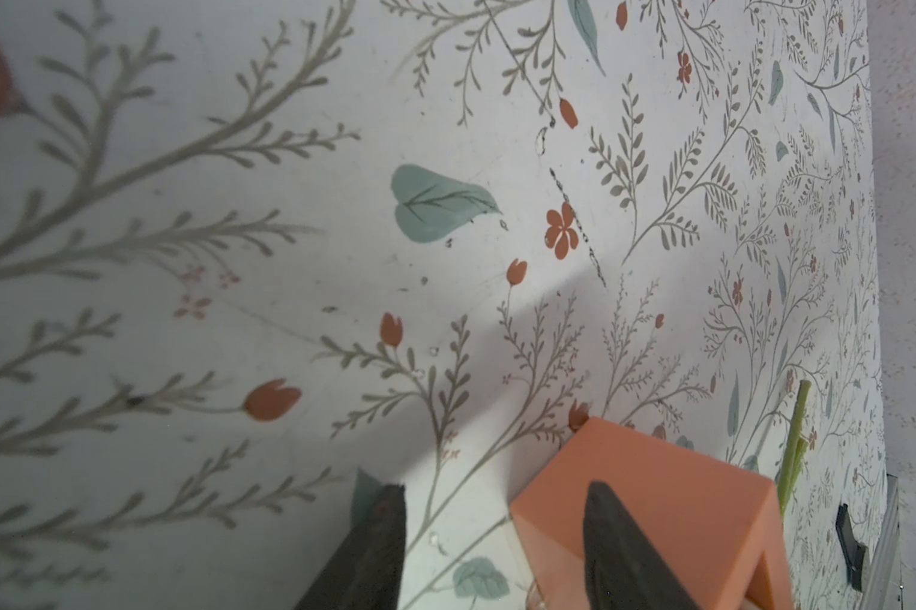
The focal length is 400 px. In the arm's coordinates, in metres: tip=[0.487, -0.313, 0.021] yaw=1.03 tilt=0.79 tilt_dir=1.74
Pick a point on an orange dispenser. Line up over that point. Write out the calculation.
Orange dispenser: at (702, 507)
Going straight down, the gripper lands at: (473, 481)
Gap right in the picture ≈ 0.034 m
Gap up in the picture ≈ 0.001 m
Picture right, in the arm's axes = (cos(yaw), sin(yaw)) = (cos(1.03), sin(1.03)) = (0.515, 0.857)
Picture up, in the arm's axes = (-sin(yaw), cos(yaw)) = (-0.857, 0.515)
Move = gap right · picture right + gap up · picture up = 0.034 · (0.515, 0.857) + 0.001 · (-0.857, 0.515) = (0.017, 0.030) m
Target = tip + move = (0.487, -0.313) + (0.017, 0.030) = (0.504, -0.283) m
Distance to move = √(0.017² + 0.030²) = 0.034 m
Lined up to begin with (within 0.02 m)? 0.034 ≥ 0.02, so no
